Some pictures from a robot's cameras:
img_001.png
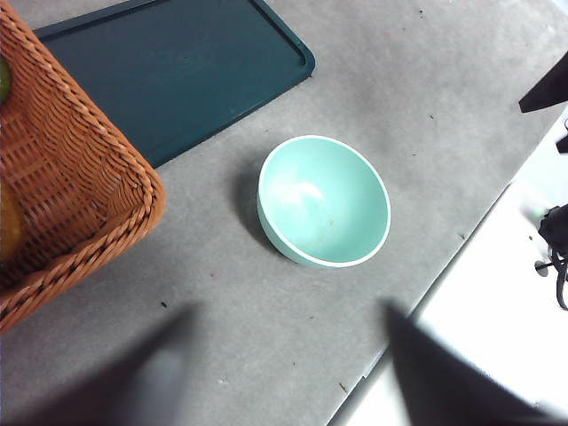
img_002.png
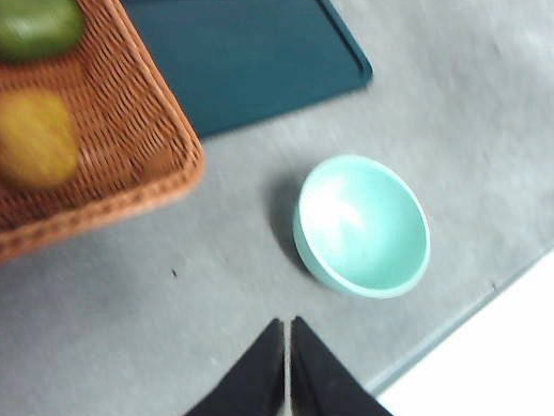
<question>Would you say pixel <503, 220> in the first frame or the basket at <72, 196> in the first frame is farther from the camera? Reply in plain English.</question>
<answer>Pixel <503, 220> in the first frame is the more distant one.</answer>
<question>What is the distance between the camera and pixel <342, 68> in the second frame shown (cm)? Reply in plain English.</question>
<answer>I'd estimate 52.7 cm.</answer>
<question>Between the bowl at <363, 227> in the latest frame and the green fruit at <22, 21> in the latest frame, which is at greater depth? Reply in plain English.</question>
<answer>My answer is the bowl.</answer>
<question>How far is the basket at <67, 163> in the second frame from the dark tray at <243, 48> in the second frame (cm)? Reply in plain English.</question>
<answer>Best guess: 23.1 cm.</answer>
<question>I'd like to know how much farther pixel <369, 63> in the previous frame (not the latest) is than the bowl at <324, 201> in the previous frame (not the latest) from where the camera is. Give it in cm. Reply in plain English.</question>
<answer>11.3 cm.</answer>
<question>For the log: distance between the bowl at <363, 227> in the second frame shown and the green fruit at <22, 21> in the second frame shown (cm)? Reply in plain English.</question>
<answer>I'd say 31.6 cm.</answer>
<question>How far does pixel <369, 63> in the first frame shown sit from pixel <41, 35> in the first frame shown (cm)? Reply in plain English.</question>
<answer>Just about 35.7 cm.</answer>
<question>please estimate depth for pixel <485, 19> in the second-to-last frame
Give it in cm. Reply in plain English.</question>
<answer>Around 65.9 cm.</answer>
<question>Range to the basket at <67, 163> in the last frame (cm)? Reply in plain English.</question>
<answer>Close to 32.0 cm.</answer>
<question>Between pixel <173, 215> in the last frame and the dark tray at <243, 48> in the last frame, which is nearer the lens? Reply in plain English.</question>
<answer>Pixel <173, 215> in the last frame is in front.</answer>
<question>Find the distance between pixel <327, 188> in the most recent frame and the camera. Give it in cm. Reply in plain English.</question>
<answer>Its depth is about 44.4 cm.</answer>
